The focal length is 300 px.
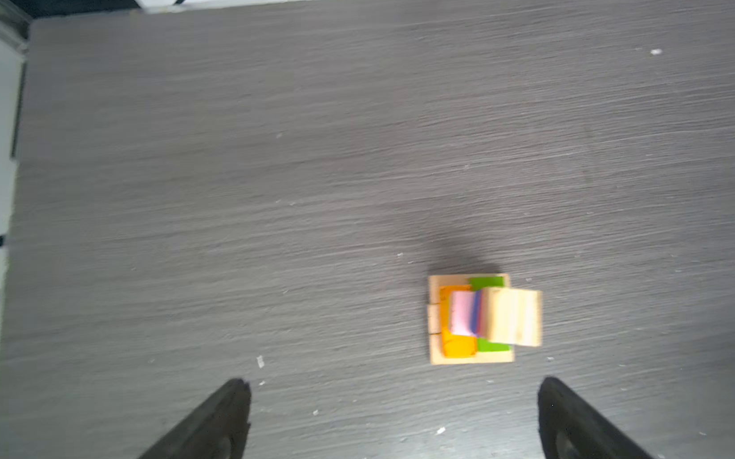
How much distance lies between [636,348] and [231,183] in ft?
1.408

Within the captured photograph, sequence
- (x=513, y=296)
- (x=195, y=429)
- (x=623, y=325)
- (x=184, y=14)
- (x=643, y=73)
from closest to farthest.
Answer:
(x=195, y=429) < (x=513, y=296) < (x=623, y=325) < (x=643, y=73) < (x=184, y=14)

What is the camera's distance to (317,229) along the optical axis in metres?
0.309

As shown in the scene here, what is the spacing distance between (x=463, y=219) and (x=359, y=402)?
19.2 centimetres

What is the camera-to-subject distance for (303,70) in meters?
0.346

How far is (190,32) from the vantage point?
36.6 centimetres

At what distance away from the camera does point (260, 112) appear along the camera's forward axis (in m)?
0.339

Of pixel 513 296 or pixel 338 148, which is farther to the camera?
pixel 338 148

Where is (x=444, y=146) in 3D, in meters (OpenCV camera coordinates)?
(0.084, -0.083, 0.316)

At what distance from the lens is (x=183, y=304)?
1.000ft

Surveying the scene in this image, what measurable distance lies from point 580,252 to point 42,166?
0.567 m

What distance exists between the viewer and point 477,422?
26.6 centimetres

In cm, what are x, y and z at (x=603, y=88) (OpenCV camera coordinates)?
(26.6, -14.9, 31.8)

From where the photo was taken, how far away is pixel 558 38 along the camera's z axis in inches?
13.16

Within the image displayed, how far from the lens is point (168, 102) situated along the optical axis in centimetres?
34.8

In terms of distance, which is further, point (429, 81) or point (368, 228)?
point (429, 81)

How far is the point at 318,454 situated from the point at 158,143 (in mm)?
337

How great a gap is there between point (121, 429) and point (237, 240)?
0.605 ft

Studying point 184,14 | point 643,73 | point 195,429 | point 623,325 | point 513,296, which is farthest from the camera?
point 184,14

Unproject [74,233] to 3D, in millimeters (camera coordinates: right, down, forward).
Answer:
(-297, 3, 326)

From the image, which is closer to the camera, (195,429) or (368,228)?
(195,429)

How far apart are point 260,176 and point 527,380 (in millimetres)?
324

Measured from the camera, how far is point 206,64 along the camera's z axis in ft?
1.167
